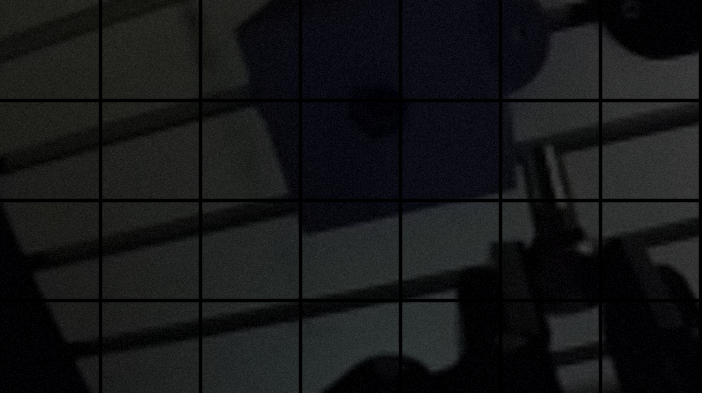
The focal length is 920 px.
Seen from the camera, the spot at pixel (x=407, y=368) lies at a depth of 5 inches.
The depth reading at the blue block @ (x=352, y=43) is 11 inches.
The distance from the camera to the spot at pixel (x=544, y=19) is 13 inches.
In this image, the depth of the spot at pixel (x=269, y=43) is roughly 11 inches.
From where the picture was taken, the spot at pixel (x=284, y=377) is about 17 inches away.
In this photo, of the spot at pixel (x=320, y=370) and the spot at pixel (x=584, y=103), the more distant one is the spot at pixel (x=320, y=370).
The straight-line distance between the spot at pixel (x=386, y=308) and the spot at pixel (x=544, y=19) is 6 inches.
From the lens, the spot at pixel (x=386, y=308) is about 16 inches away.
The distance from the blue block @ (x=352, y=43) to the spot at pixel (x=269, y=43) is 1 inch.
